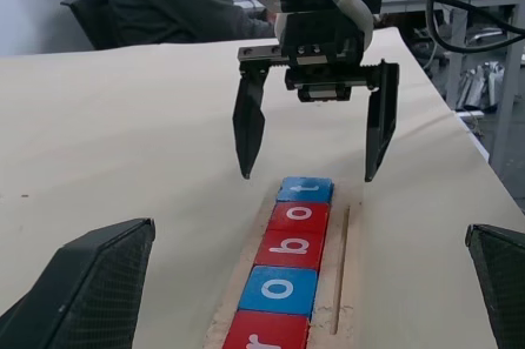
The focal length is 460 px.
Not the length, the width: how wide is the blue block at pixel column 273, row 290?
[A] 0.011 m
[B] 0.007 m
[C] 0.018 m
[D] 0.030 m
[D] 0.030 m
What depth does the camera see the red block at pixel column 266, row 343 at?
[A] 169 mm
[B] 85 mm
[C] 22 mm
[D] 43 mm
[A] 169 mm
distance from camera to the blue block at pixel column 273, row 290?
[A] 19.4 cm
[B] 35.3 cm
[A] 19.4 cm
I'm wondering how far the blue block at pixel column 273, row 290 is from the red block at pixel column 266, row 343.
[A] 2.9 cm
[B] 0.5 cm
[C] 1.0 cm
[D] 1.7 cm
[A] 2.9 cm
